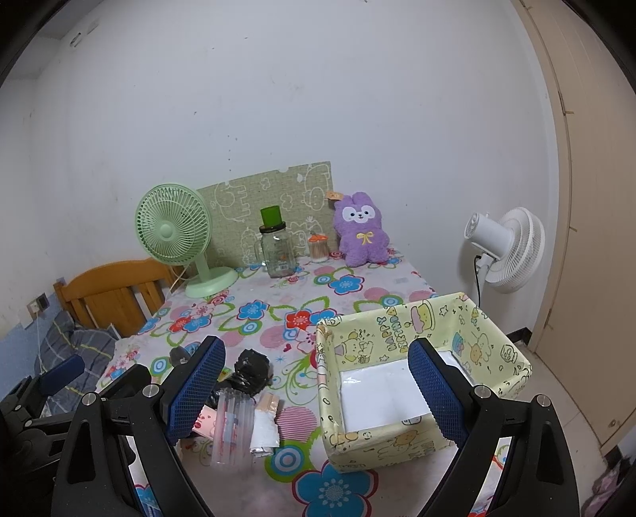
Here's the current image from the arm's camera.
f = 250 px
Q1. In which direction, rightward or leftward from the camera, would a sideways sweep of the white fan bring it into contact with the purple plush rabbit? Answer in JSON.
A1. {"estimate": "leftward"}

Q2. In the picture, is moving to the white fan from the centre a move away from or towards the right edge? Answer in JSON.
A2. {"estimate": "towards"}

